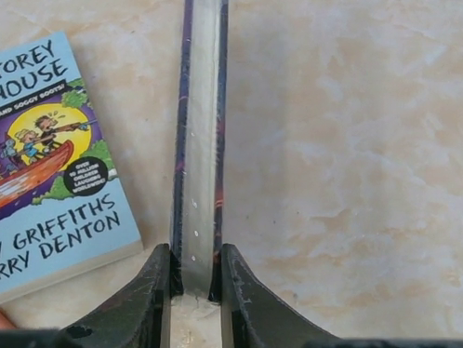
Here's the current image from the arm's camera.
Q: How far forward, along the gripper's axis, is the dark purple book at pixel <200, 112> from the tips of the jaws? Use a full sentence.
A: Ignoring sideways offset, the dark purple book at pixel <200, 112> is ahead of the fingertips along the tool axis by 0.041 m.
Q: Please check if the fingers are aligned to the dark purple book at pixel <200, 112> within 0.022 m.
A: no
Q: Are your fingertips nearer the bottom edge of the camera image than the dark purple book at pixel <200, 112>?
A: Yes.
